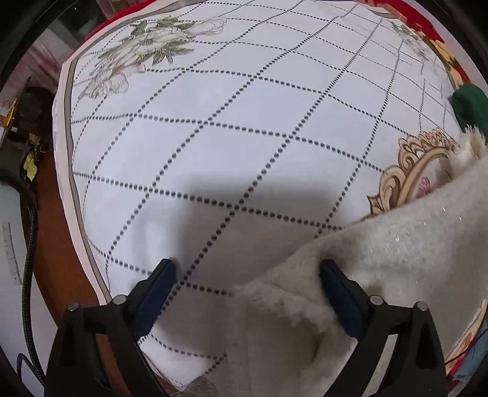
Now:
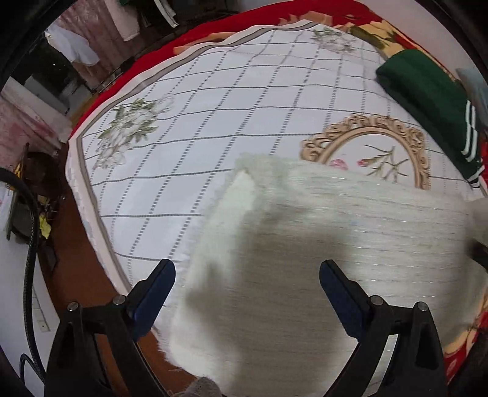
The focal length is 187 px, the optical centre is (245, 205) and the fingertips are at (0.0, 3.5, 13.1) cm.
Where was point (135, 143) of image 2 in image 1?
[152, 65]
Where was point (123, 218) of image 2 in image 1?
[103, 184]
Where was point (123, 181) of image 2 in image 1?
[117, 120]
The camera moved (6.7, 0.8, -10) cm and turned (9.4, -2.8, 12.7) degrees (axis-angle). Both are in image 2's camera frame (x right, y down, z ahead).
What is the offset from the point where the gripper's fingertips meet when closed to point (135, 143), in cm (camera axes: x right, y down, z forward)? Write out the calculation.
Same point in image 1: (152, 65)
Lens distortion: too large to triangulate
Estimated depth ≈ 25.3 cm
Right of the camera ≈ -17.8 cm
Down from the camera ≈ -10.0 cm
Offset = (right, down, depth) − fingertips = (-17.8, -10.0, 25.3) − (0.0, 3.5, 13.1) = (-17.8, -13.5, 12.2) cm
Between the fingers? no
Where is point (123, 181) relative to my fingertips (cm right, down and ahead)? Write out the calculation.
Same point in image 1: (117, 120)
Lens distortion: too large to triangulate
Estimated depth ≈ 23.6 cm
Right of the camera ≈ -18.4 cm
Down from the camera ≈ -3.5 cm
Offset = (right, down, depth) − fingertips = (-18.4, -3.5, 23.6) − (0.0, 3.5, 13.1) = (-18.4, -7.0, 10.5) cm
Between the fingers? no
